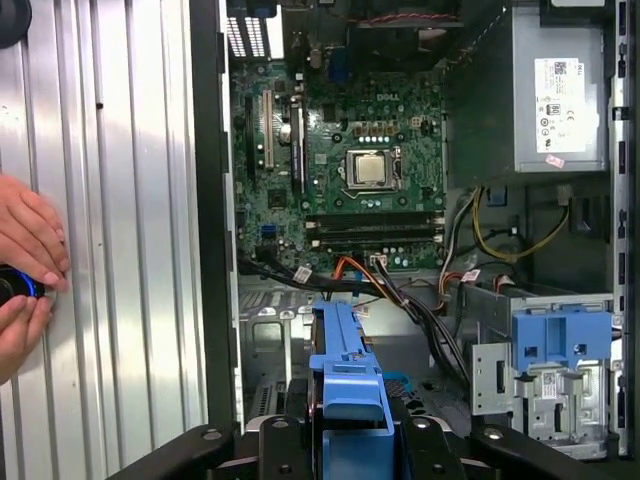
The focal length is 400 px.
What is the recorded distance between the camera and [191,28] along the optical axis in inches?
11.57

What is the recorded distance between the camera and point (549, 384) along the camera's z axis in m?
0.334

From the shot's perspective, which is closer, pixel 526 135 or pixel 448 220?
pixel 526 135

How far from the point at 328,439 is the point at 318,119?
402mm

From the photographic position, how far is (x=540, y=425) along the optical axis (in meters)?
0.339

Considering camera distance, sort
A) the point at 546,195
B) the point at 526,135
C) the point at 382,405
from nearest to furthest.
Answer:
the point at 382,405
the point at 526,135
the point at 546,195

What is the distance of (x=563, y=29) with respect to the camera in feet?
1.069

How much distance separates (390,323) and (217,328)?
0.833 feet

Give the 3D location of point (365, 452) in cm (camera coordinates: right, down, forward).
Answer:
(1.3, 5.9, 11.2)

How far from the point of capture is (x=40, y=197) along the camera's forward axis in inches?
17.81

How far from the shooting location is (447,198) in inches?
19.02

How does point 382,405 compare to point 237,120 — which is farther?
point 237,120

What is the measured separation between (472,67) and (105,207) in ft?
1.433

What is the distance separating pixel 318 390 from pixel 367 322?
0.372 meters

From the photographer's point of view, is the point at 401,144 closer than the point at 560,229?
No

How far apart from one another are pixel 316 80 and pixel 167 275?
0.290m

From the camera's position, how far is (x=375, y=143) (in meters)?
0.463

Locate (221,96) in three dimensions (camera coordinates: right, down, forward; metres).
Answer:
(-0.074, -0.114, 0.302)

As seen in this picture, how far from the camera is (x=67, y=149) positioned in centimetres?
46.3

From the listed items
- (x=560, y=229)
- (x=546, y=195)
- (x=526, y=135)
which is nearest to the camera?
(x=526, y=135)

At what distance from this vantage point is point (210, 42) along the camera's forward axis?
0.973 ft

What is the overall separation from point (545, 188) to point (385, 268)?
21.0 centimetres

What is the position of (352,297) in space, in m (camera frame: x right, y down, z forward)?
(0.037, 0.056, 0.428)
